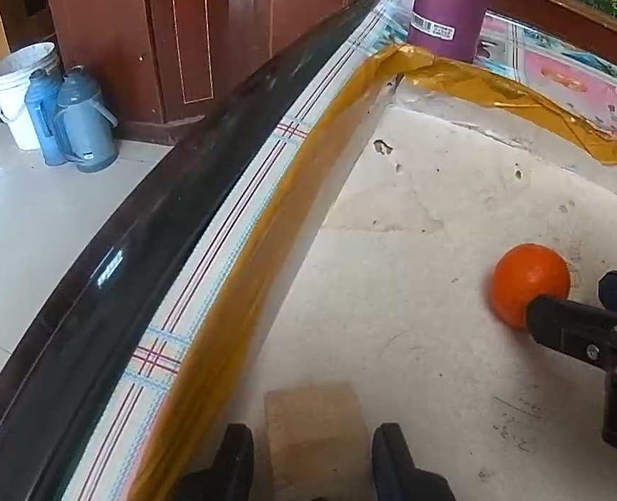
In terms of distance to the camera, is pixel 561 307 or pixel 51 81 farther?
pixel 51 81

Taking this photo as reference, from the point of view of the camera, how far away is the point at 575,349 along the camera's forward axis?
122 mm

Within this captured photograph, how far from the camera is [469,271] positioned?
0.191 m

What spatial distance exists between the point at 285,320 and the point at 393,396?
50mm

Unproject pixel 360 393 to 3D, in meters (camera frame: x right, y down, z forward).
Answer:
(0.019, 0.051, 0.150)

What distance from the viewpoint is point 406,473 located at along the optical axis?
0.280 ft

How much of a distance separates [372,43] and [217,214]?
0.243 metres

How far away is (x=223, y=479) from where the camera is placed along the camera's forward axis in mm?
84

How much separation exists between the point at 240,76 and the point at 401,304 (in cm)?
140.8

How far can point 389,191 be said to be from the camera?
219mm

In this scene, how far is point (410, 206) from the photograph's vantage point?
0.703 ft

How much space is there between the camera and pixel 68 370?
0.484ft

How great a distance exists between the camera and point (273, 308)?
162mm

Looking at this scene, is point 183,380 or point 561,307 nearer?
point 183,380

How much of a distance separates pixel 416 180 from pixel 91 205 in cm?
131.3

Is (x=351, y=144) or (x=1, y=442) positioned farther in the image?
(x=351, y=144)

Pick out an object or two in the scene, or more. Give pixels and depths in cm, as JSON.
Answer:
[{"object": "tan wooden block", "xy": [314, 446], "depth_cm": 10.3}]

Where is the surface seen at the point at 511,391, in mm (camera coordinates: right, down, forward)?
(80, 53, 153)
